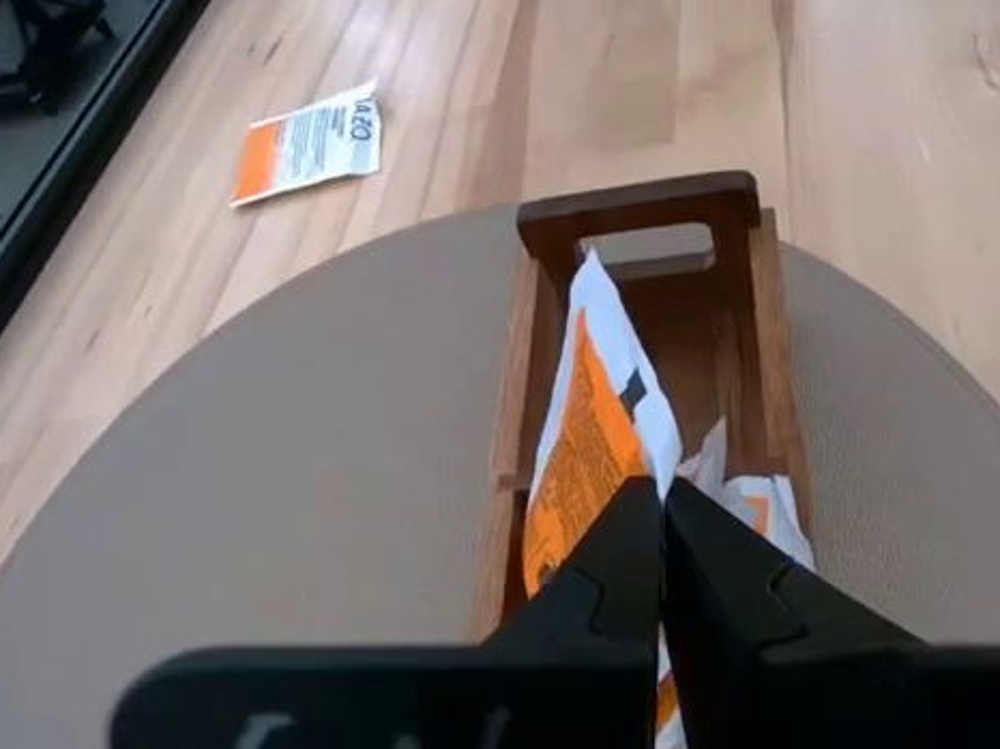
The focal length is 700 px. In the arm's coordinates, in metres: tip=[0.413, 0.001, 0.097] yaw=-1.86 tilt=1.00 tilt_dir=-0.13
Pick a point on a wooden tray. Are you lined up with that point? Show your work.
Wooden tray: at (707, 312)
Where the gripper would land, going straight down: (724, 673)
Gap right in the image ≈ 0.008 m (measured parallel to the ground, though from here the point appears left of the landing spot)
Gap up in the image ≈ 0.107 m
Image right, in the arm's axes = (cos(yaw), sin(yaw)) = (cos(-1.86), sin(-1.86)) = (-0.285, -0.958)
Image up, in the arm's axes = (-sin(yaw), cos(yaw)) = (0.958, -0.285)
Move = gap right × image right + gap up × image up = 0.008 × (-0.285, -0.958) + 0.107 × (0.958, -0.285) = (0.100, -0.038) m
New position = tip + move = (0.413, 0.001) + (0.100, -0.038) = (0.513, -0.037) m
Distance to move = √(0.100² + (-0.038)²) = 0.107 m
Lined up (within 0.02 m)? 0.107 ≥ 0.02, so no
